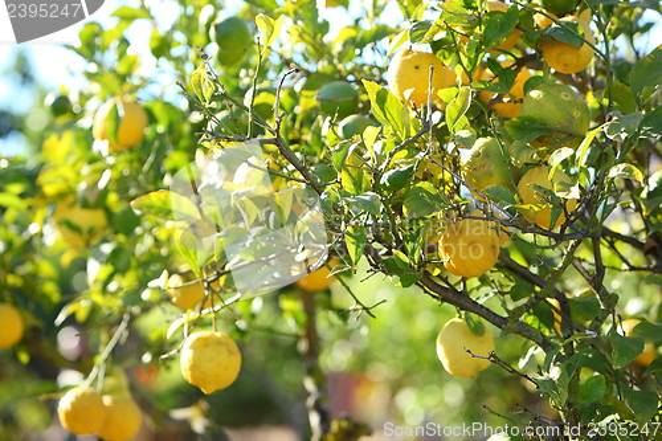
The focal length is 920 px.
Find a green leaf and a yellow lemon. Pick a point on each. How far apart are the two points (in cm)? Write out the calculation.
Green leaf: at (166, 205), depth ≈ 101.6 cm
Yellow lemon: at (419, 77), depth ≈ 95.4 cm
Difference in the image plane ≈ 30.2 cm
Depth difference = 101.6 - 95.4 = 6.2 cm
Straight-line distance = √(difference in the image plane² + depth difference²) = √(30.2² + 6.2²) = 30.8 cm
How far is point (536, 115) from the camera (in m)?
0.910
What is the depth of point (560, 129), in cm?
90.4
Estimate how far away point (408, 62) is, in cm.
96.0
